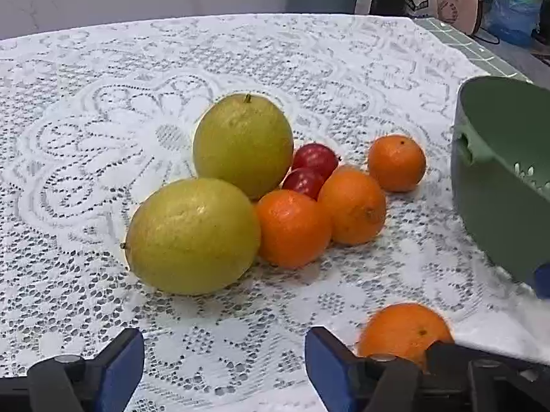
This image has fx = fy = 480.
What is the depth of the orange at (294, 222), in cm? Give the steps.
Actual size: about 4.2 cm
Endpoints: (292, 191), (297, 267)
Apparent size = sqrt((297 - 292)^2 + (267 - 191)^2) = 76 px
Depth = focal length * actual size / apparent size = 480 * 4.2 / 76 = 26.5 cm
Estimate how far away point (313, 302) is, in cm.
25.6
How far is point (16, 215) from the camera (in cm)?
29.3
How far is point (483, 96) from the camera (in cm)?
32.2
